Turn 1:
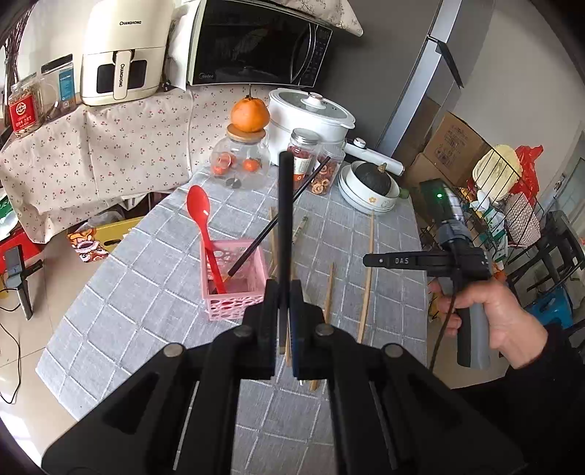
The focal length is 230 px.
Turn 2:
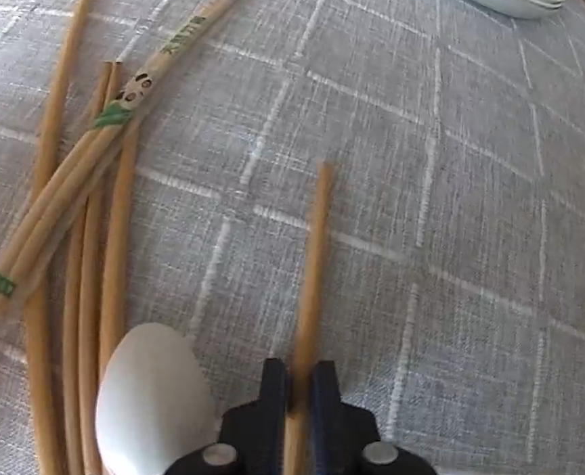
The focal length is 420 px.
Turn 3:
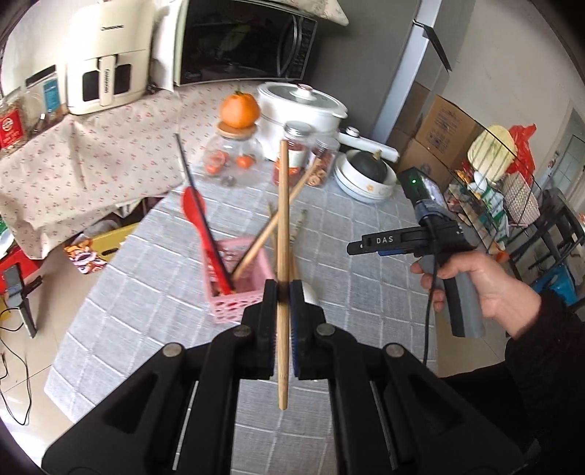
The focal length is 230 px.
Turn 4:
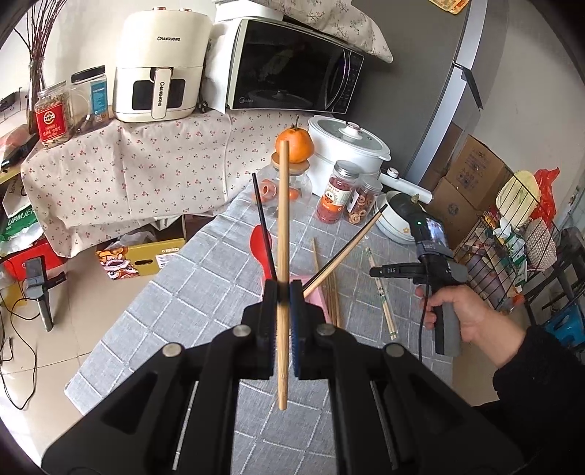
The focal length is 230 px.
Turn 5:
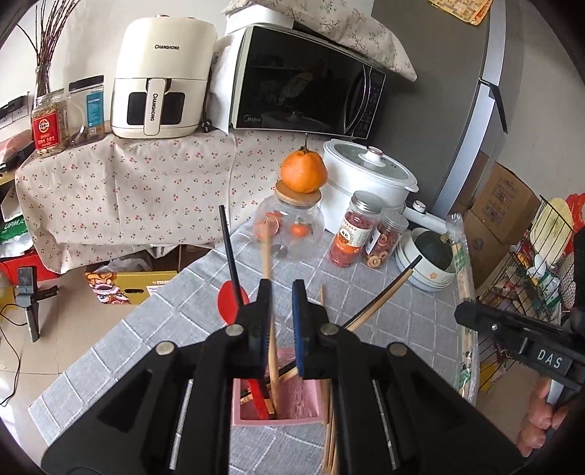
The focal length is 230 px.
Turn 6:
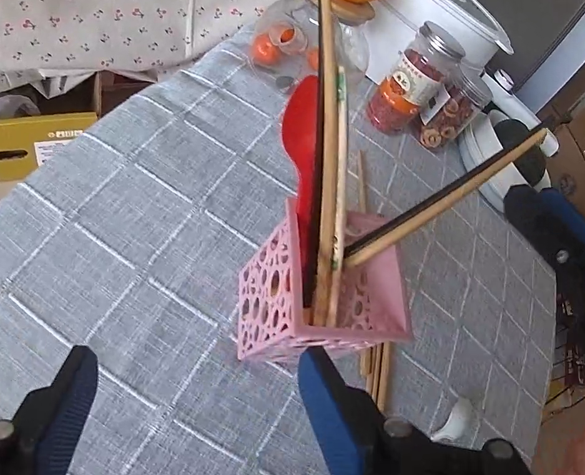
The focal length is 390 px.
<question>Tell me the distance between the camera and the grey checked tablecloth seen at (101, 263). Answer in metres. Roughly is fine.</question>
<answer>0.24</answer>
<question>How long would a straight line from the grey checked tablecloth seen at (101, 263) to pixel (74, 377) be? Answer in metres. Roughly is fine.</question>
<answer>0.18</answer>
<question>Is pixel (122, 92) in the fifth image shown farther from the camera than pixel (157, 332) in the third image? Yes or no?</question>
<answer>yes</answer>
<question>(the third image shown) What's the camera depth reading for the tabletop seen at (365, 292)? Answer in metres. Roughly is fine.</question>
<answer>0.37</answer>
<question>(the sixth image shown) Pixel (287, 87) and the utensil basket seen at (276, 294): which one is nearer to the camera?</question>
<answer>utensil basket seen at (276, 294)</answer>
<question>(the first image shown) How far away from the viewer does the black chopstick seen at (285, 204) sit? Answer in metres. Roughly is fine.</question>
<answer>0.08</answer>
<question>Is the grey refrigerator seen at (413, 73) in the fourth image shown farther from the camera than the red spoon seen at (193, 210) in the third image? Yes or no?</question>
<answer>yes</answer>
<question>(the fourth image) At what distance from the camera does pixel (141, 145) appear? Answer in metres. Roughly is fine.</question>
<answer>0.44</answer>
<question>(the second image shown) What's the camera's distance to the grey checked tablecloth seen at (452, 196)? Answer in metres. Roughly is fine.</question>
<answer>0.17</answer>
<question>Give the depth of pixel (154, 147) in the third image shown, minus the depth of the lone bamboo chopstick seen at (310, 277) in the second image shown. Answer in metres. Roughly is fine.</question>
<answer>0.38</answer>
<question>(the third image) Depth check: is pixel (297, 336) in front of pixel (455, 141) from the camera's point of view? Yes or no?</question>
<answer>yes</answer>
